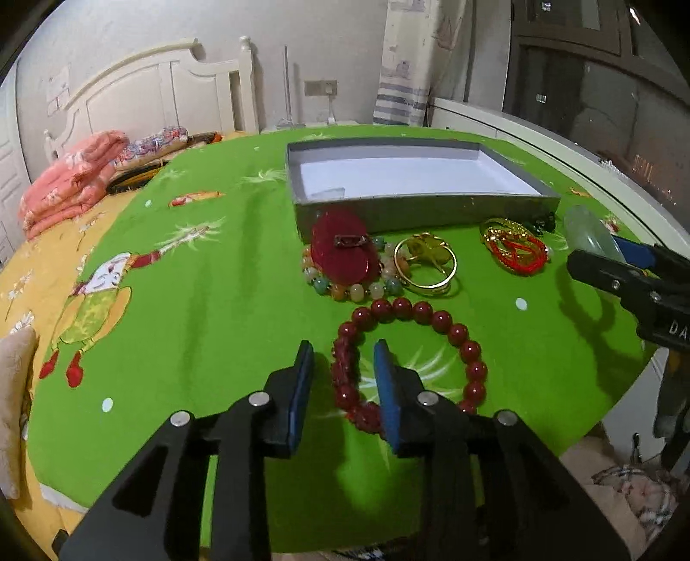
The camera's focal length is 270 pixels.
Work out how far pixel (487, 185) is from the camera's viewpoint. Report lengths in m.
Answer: Approximately 0.286 m
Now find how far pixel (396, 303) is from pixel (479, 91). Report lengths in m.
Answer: Approximately 1.239 m
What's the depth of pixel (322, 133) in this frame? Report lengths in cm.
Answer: Approximately 45.2 cm
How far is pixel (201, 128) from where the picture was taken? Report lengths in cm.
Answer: Approximately 111.3 cm
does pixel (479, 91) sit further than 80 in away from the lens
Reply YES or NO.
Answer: NO
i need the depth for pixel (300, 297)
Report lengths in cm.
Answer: Approximately 15.9 cm
